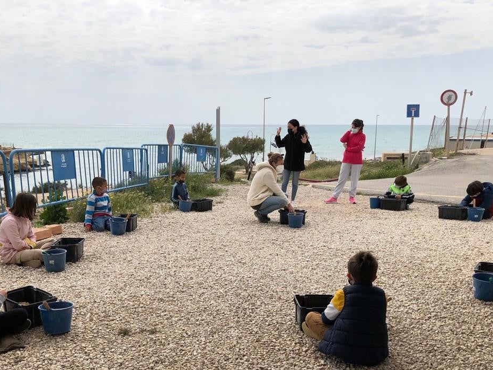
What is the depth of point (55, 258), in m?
5.68
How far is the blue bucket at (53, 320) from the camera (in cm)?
388.3
